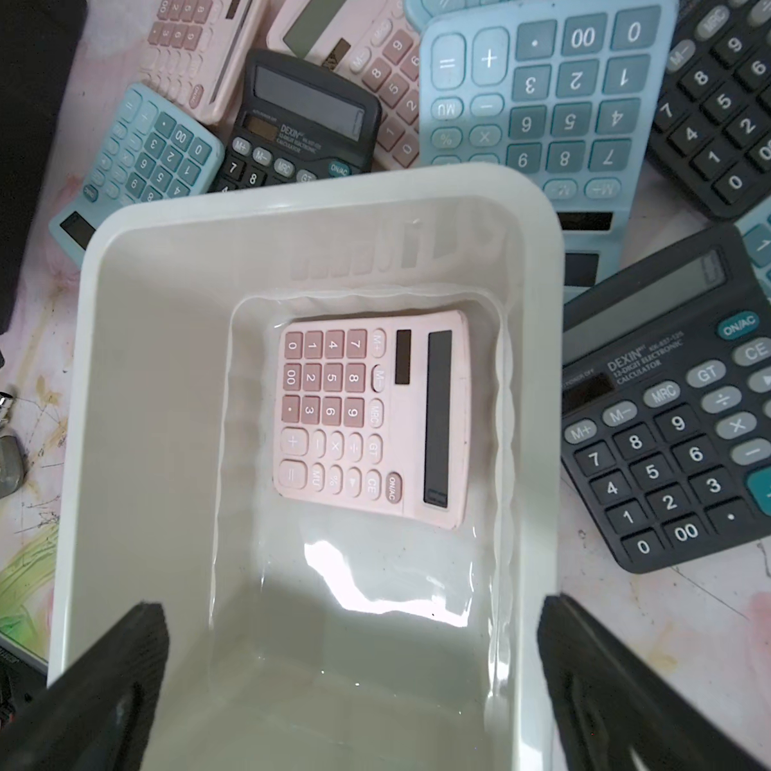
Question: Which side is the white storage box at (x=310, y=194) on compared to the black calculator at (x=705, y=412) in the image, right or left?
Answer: left

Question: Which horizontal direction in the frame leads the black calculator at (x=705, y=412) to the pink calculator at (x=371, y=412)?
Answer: left

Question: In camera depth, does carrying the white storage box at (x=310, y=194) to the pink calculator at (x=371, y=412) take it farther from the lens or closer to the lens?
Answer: farther

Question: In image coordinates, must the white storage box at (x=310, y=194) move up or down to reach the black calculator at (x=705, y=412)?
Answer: down

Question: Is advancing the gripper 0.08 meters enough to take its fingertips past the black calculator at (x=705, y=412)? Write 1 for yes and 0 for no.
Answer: 0

